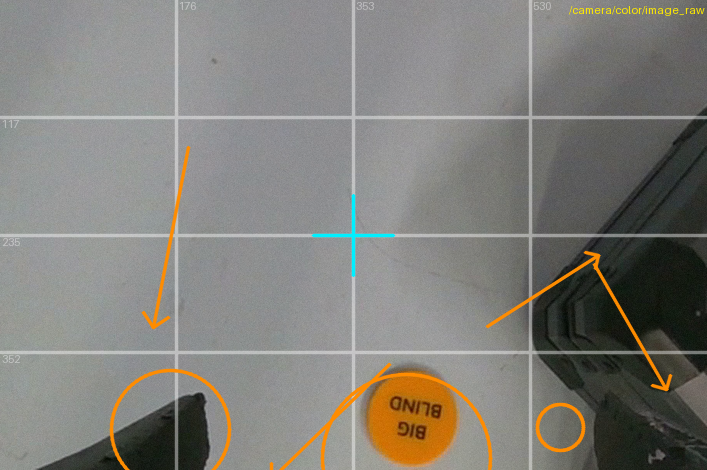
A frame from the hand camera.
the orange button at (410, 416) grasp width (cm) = 4.9
